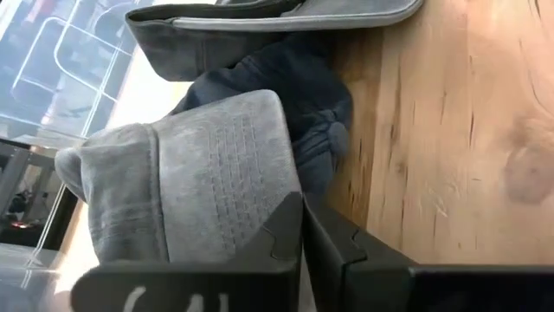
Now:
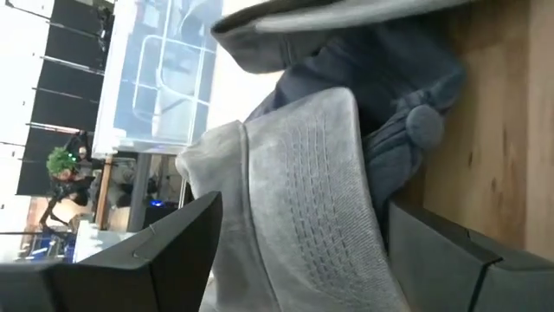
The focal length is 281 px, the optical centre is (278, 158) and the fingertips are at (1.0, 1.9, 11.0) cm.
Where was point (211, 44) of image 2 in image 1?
[128, 47]
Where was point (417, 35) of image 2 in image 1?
[317, 65]
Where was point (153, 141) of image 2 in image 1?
[39, 126]
